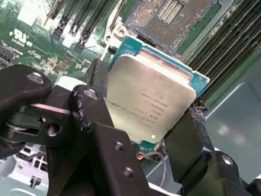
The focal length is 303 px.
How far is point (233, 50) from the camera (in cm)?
26.0
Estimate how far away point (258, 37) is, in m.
0.253
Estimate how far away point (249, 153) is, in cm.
22.4
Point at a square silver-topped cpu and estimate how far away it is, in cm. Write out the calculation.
Position in the image: (150, 96)
Edges: (108, 72), (182, 116)
Span in the image = √((182 − 108)² + (116 − 72)²) = 86 px
Real span ≈ 4.3 cm
Depth = focal length × real span / span in the image = 303 × 4.3 / 86 = 15.1 cm
